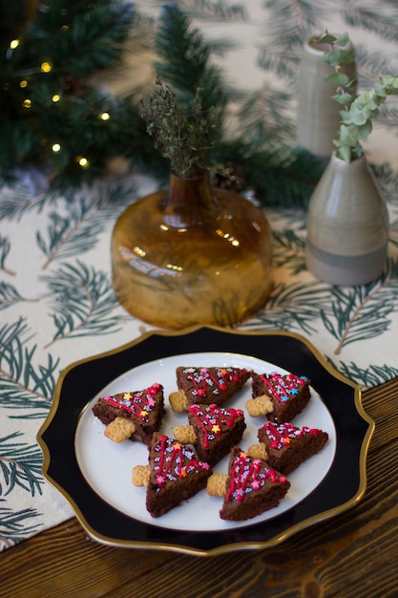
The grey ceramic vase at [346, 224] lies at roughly 45 in from the camera.
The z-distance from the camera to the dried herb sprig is 41 in.
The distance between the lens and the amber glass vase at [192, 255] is 44 in.
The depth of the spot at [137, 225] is 45 in.
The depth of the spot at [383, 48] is 62 in.
